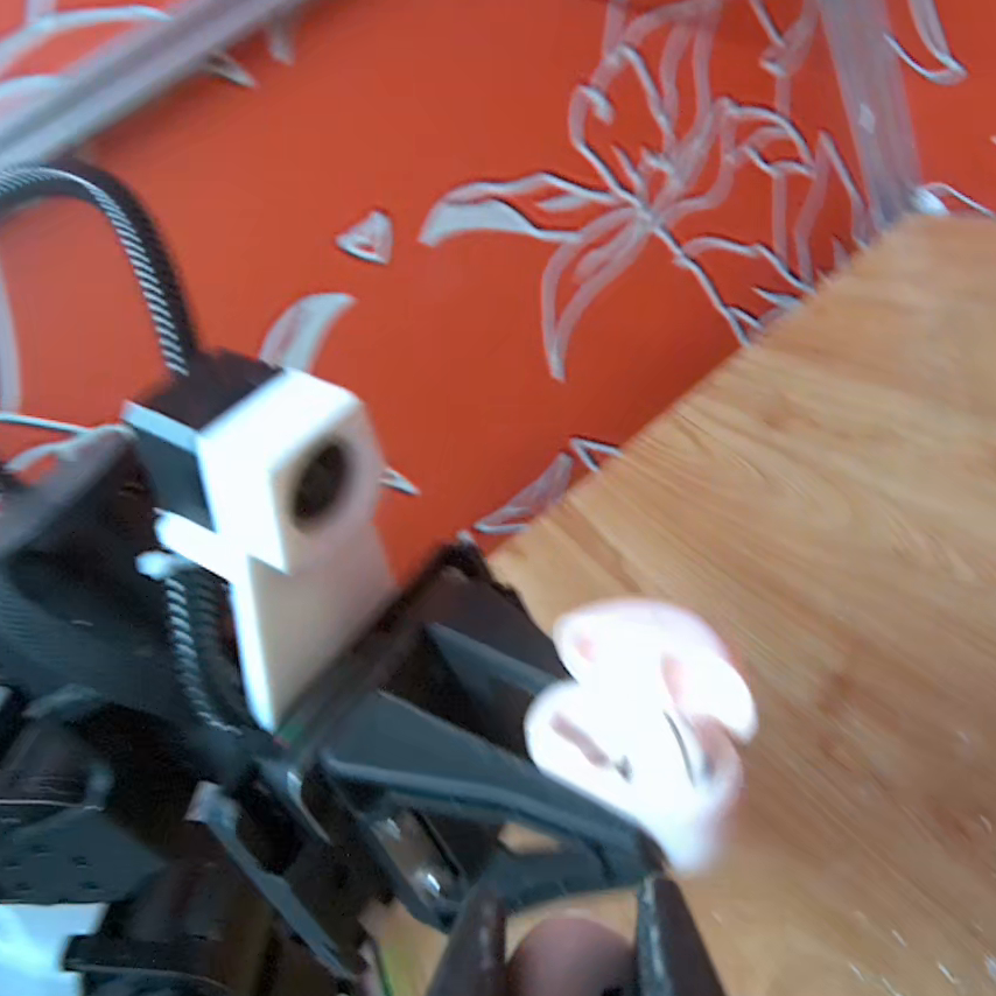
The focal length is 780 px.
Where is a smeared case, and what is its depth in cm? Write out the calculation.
Pixel: (645, 733)
Opposite edges: (615, 810), (678, 607)
Size in pixels = sqrt((678 - 615)^2 + (810 - 607)^2) = 213 px
True size ≈ 4.7 cm
Distance = focal length * true size / size in pixels = 780 * 4.7 / 213 = 17.2 cm
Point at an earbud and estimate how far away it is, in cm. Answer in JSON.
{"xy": [570, 993], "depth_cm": 8.8}
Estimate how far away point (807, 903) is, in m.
0.363
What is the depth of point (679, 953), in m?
0.081
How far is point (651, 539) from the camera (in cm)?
61.3
